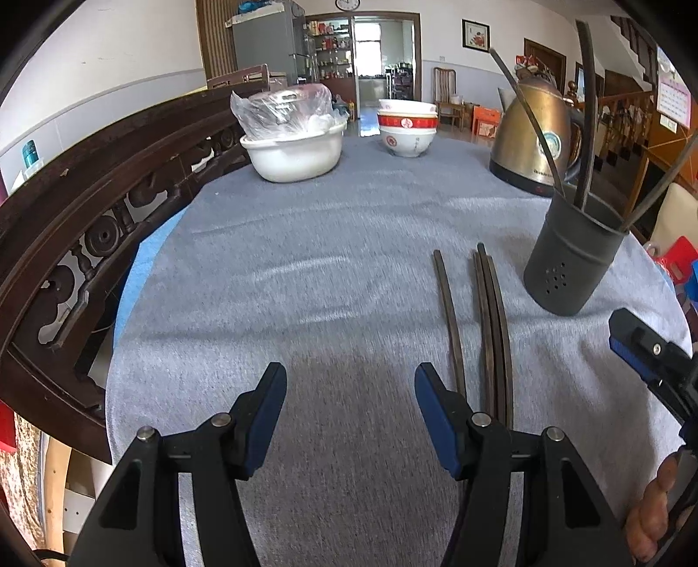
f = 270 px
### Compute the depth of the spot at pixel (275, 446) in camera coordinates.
14.3 centimetres

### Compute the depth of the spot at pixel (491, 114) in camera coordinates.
285.1 centimetres

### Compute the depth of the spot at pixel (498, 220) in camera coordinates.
29.9 centimetres

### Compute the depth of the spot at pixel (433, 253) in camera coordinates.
25.8 centimetres

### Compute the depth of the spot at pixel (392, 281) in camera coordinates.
23.4 centimetres

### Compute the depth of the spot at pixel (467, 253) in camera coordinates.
25.5 centimetres

